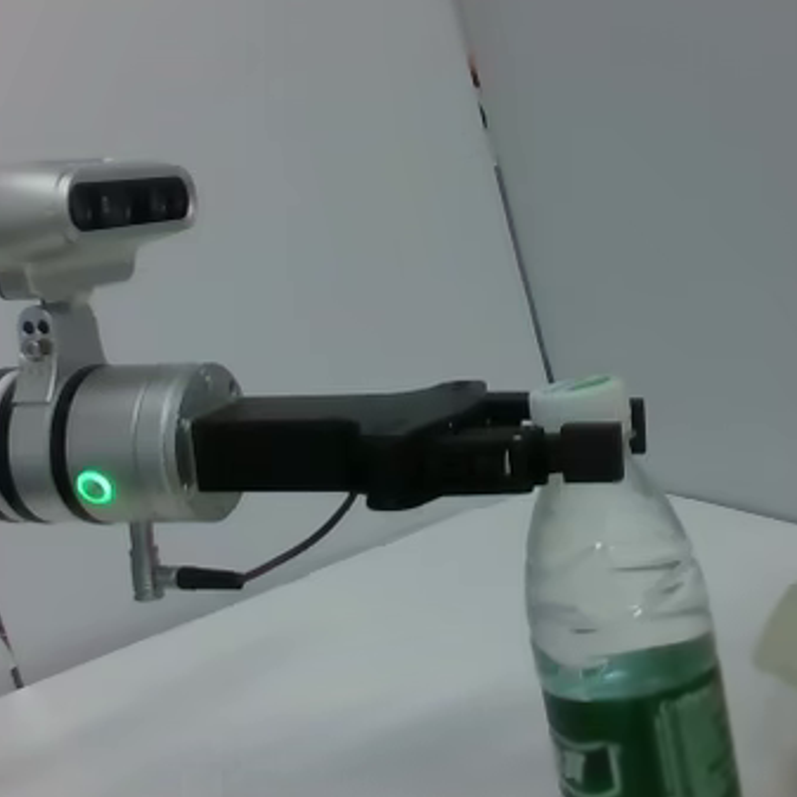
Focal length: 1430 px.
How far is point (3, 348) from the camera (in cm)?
87.8
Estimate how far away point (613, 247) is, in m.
0.896
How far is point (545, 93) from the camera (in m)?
0.907
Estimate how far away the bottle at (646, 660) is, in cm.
45.8
